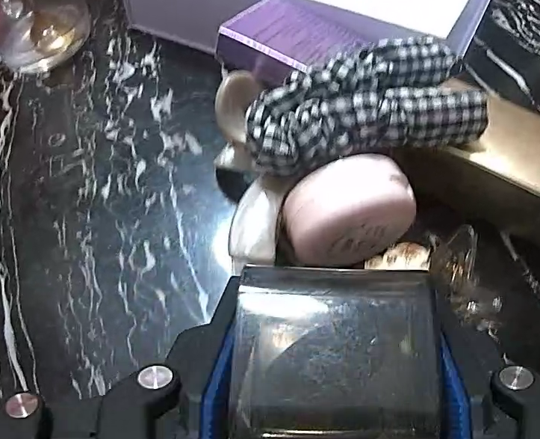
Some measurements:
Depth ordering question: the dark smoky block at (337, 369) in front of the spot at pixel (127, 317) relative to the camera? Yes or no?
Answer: yes
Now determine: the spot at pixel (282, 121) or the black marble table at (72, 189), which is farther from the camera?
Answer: the black marble table at (72, 189)
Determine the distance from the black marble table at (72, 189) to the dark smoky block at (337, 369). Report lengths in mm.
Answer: 183 millimeters
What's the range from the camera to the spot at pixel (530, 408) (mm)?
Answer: 66 millimeters
